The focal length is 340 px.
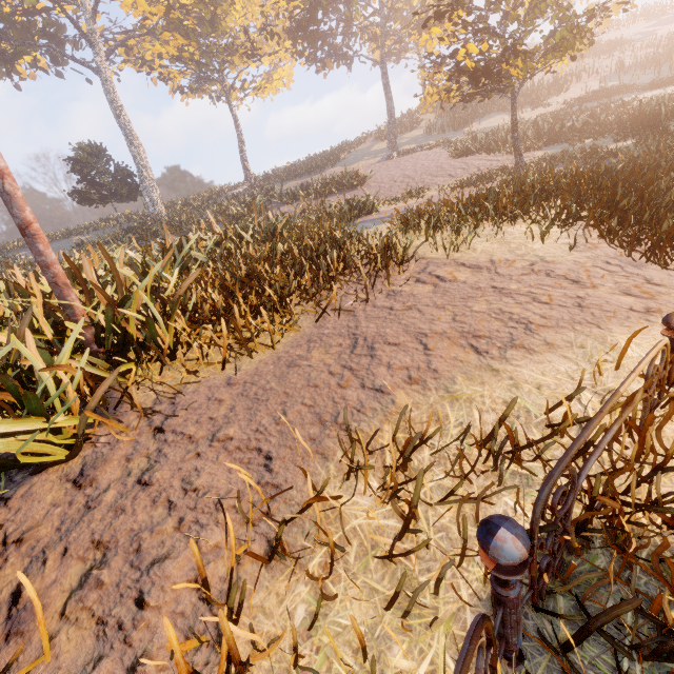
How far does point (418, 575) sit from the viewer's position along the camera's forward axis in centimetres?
160

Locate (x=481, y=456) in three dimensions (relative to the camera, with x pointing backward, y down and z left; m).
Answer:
(-2.02, 0.71, -0.87)

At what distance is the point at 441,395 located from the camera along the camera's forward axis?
2.41m

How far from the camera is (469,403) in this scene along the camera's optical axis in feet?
7.66

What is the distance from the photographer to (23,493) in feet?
8.02

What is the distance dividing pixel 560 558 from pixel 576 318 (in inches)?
81.1

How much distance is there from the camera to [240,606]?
1.38m

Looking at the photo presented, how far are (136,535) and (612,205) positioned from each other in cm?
661

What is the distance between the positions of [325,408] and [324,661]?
4.43 ft

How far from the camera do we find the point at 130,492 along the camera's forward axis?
218 centimetres

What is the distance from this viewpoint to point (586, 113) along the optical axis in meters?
20.3

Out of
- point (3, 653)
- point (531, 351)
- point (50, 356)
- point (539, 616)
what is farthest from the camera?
point (50, 356)

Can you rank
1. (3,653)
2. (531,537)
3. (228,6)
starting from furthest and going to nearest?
(228,6), (3,653), (531,537)

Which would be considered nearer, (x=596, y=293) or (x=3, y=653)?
(x=3, y=653)

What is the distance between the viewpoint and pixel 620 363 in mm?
2318

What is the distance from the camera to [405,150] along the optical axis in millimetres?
27281

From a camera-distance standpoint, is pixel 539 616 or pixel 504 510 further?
pixel 504 510

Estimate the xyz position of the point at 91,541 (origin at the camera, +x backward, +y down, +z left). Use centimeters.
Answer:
(-193, 117, 141)

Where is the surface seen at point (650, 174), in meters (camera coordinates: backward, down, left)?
(-5.60, -2.70, -5.21)

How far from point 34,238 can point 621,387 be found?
449 cm

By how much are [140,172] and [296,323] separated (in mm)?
29553

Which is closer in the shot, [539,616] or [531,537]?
[531,537]

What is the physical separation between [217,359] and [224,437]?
1173 mm
